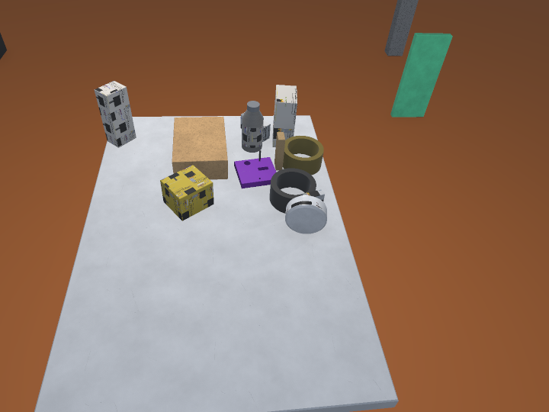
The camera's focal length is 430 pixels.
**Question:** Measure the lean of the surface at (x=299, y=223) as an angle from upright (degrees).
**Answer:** Roughly 0 degrees

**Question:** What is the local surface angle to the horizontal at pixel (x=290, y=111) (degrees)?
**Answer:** Roughly 90 degrees

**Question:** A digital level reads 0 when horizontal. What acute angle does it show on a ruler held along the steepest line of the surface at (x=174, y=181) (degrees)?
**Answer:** Roughly 0 degrees

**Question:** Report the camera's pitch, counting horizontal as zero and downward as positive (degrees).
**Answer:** Roughly 45 degrees

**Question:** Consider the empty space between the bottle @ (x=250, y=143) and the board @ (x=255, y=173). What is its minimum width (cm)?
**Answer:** Roughly 4.3 centimeters

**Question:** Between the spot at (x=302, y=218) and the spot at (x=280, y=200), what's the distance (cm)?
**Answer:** Roughly 7.9 centimeters

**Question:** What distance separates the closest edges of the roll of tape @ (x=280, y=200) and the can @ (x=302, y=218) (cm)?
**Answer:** Roughly 2.1 centimeters

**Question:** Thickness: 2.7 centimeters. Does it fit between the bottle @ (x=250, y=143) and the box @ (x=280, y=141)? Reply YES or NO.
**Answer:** YES

